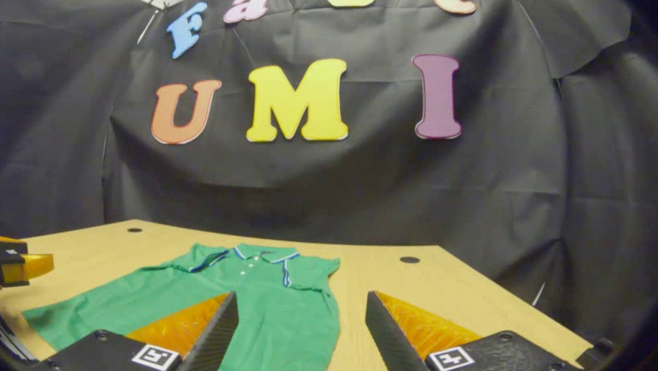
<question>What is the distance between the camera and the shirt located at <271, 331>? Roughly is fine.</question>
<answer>~31cm.</answer>
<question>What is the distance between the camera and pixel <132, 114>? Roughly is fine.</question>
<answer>~83cm.</answer>
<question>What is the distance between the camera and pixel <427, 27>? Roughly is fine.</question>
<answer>~71cm.</answer>
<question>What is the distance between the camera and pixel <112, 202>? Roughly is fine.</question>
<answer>~82cm.</answer>
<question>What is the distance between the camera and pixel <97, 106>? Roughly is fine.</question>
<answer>~73cm.</answer>
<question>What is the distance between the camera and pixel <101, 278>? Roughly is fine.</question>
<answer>~32cm.</answer>
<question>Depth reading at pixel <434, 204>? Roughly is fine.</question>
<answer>~74cm.</answer>
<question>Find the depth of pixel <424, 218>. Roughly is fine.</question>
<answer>~76cm.</answer>
